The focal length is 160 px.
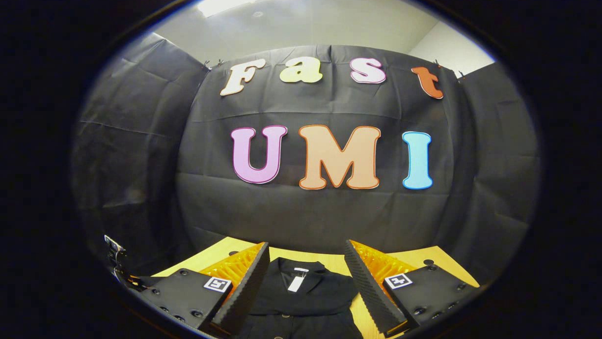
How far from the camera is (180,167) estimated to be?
840 mm

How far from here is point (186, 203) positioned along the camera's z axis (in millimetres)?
826

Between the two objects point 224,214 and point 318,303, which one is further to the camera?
point 224,214

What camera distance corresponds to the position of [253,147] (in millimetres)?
753

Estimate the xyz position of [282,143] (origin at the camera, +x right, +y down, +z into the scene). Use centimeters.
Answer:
(-8.2, -13.5, 72.3)

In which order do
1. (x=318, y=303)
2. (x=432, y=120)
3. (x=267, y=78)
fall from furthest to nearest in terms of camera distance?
(x=267, y=78) > (x=432, y=120) > (x=318, y=303)

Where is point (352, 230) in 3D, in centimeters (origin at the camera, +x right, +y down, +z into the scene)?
(23.2, 30.2, 65.0)

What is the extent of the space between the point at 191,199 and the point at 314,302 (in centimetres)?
91.5

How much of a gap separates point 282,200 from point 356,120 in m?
0.53

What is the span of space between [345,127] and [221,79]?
2.921 ft

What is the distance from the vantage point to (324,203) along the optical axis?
67.7cm

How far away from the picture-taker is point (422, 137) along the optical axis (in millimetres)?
603

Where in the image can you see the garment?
(306, 300)

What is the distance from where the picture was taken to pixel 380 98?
2.143 ft

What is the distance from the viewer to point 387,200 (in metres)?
0.63

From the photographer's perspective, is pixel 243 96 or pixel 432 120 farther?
pixel 243 96

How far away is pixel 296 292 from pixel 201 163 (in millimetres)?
867

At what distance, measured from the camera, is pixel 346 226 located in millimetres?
656
